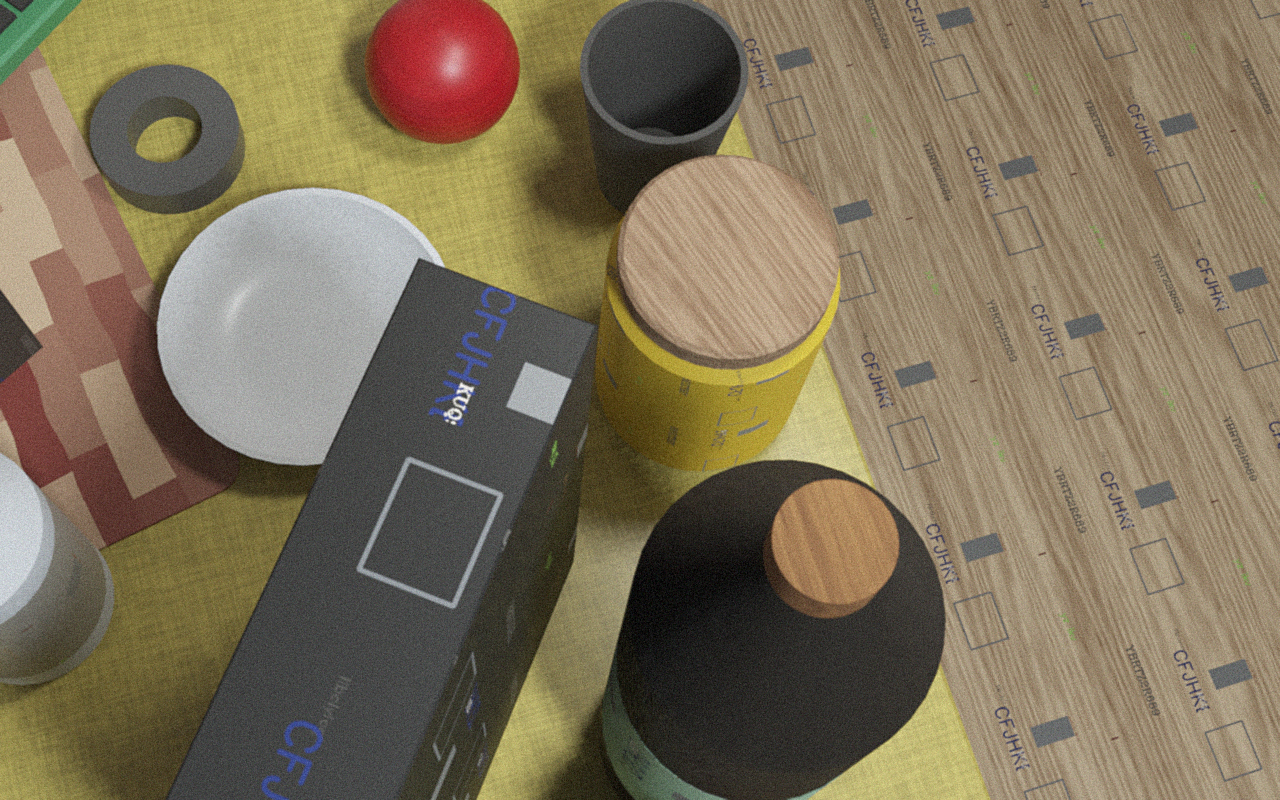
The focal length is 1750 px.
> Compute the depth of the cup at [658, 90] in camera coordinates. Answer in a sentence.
The estimated depth of the cup at [658, 90] from the camera is 29.9 inches.
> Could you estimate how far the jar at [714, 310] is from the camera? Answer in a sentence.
The camera's distance to the jar at [714, 310] comes out to 24.3 inches.
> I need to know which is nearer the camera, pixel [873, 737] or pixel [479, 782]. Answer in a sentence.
Of pixel [873, 737] and pixel [479, 782], nearest the camera position is pixel [873, 737].
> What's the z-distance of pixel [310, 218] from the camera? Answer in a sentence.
Looking through the camera, pixel [310, 218] is about 29.3 inches away.
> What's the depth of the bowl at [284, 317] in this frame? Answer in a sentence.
Along the camera's viewing axis, the bowl at [284, 317] is 29.2 inches out.
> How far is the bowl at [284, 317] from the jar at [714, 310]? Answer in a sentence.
Taking depth into account, the bowl at [284, 317] and the jar at [714, 310] are 8.6 inches apart.
